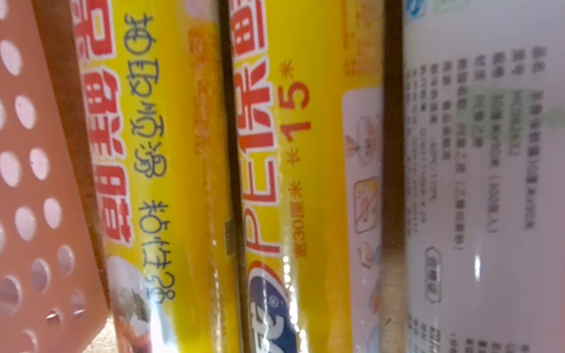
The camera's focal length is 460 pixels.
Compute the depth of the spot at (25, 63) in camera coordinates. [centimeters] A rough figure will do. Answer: Around 15 cm.
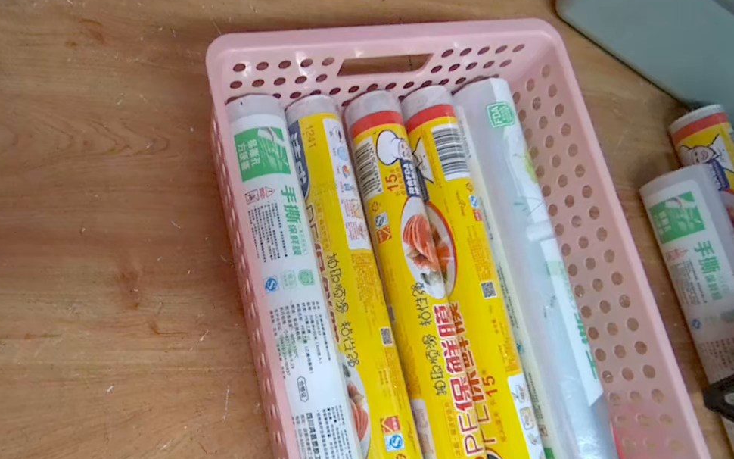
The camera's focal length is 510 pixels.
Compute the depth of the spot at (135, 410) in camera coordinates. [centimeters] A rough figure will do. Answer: Around 29 cm.
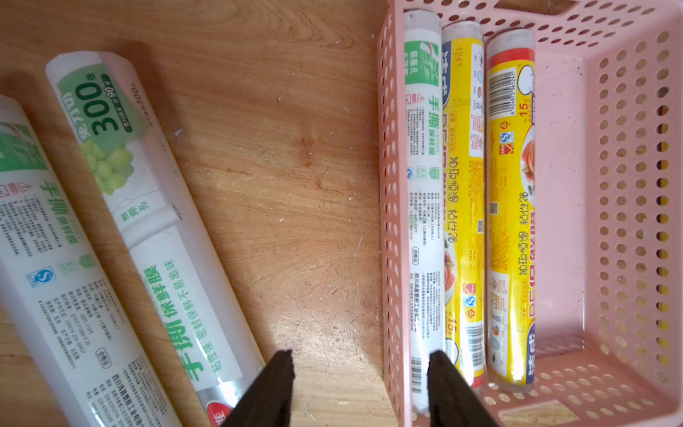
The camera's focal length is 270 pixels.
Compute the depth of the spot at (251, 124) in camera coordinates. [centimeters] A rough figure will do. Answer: Around 24 cm.
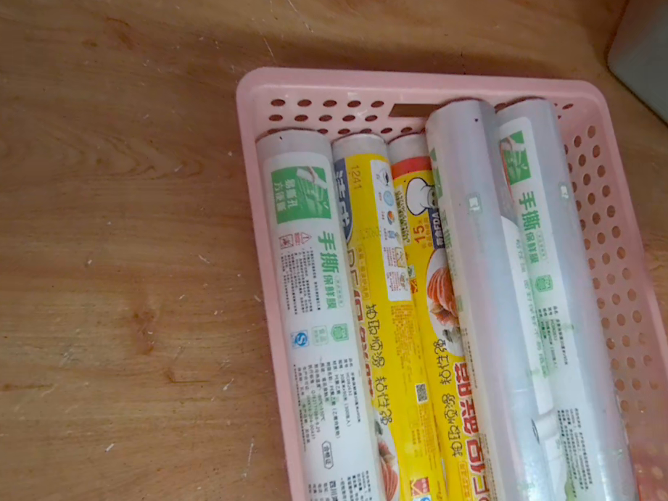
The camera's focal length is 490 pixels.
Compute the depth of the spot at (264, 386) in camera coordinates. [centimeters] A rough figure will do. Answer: Around 32 cm.
